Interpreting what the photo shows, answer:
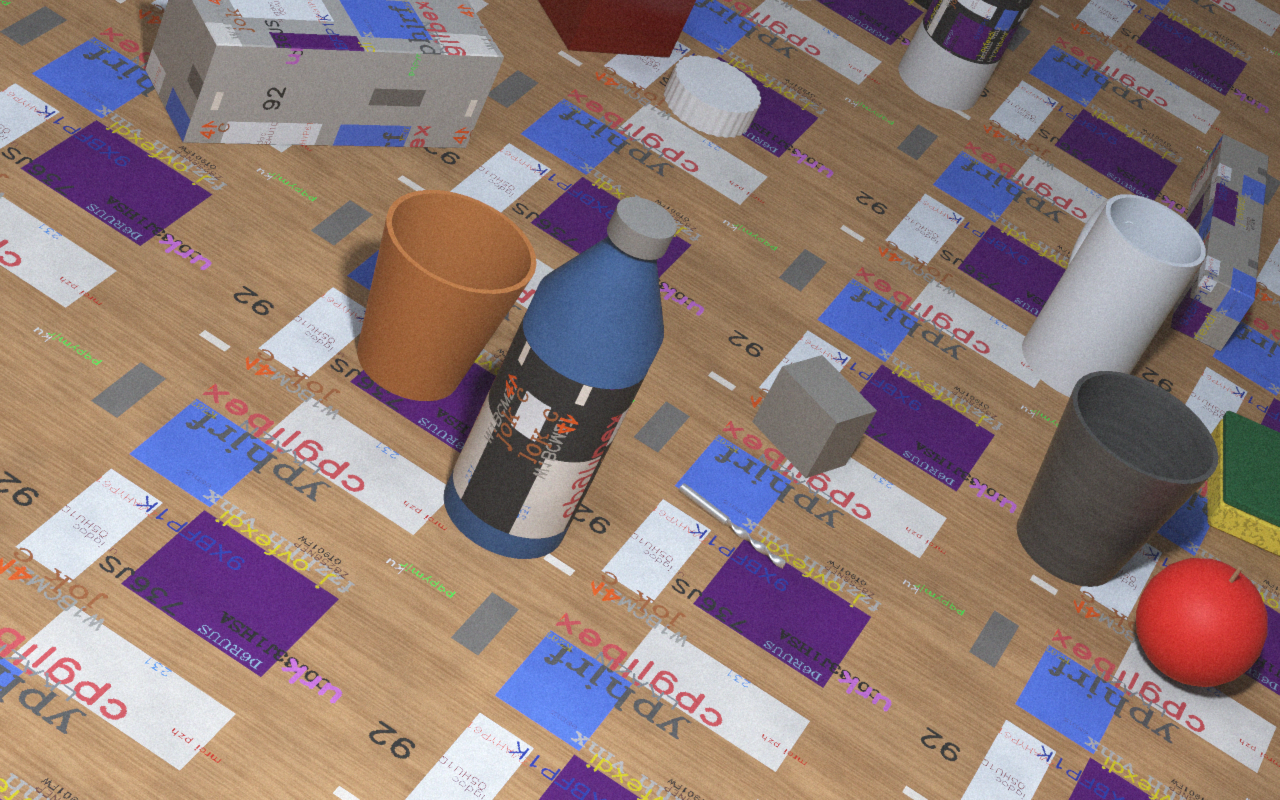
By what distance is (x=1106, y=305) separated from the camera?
1642mm

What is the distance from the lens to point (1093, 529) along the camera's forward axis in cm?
150.8

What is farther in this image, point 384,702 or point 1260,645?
point 1260,645

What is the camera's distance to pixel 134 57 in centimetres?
157.6

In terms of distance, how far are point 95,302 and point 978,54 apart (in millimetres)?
713

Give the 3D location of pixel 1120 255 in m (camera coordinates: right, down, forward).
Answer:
(0.284, -0.085, 1.625)

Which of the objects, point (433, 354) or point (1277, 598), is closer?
point (433, 354)

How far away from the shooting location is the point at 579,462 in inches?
52.86

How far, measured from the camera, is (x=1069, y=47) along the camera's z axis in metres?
2.036

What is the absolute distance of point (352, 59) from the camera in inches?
60.76

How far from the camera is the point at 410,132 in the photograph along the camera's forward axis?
1604 mm

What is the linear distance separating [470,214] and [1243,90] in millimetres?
860

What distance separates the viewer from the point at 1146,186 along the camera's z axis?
1921 mm

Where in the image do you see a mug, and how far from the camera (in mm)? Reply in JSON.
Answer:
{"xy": [1113, 291], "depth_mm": 1636}

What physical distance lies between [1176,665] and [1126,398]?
0.521ft

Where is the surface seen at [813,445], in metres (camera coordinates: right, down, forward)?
(0.095, 0.025, 1.510)

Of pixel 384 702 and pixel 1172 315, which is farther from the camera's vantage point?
pixel 1172 315

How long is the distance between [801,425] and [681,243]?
18.3 centimetres

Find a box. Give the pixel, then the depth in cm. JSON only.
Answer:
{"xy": [1226, 240], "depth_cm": 180.7}
